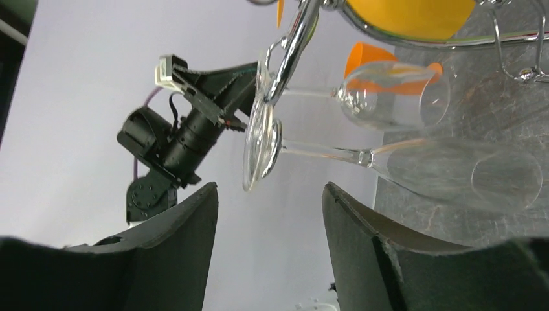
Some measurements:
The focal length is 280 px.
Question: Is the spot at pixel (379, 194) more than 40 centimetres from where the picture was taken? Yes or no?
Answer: yes

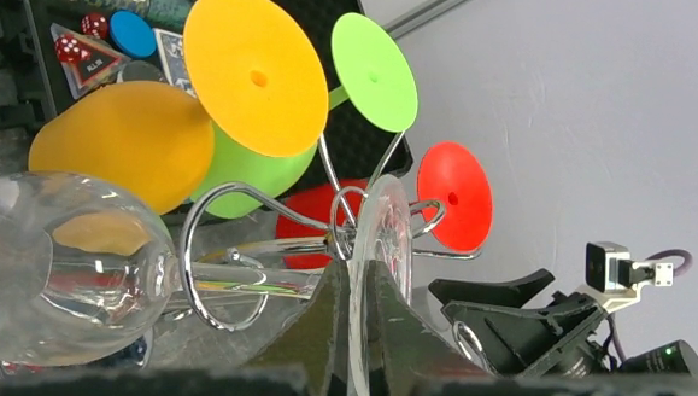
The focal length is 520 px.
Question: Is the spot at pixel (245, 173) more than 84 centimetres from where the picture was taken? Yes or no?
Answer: no

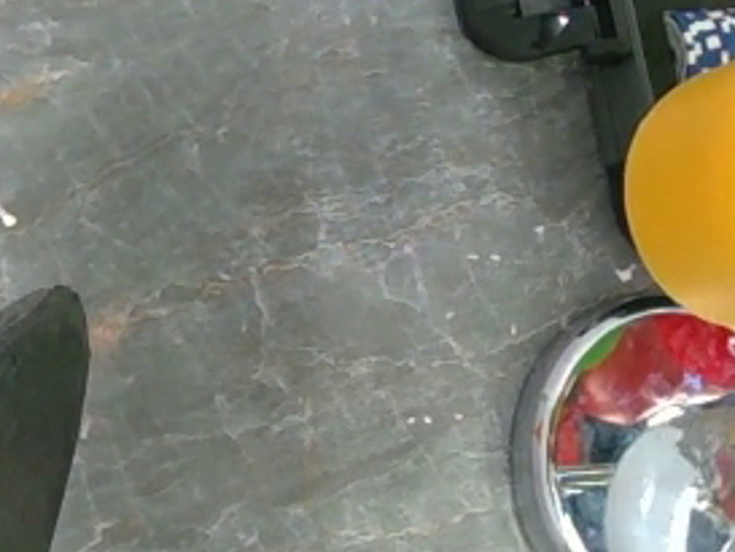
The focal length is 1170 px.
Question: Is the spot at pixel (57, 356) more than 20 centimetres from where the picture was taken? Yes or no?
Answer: no

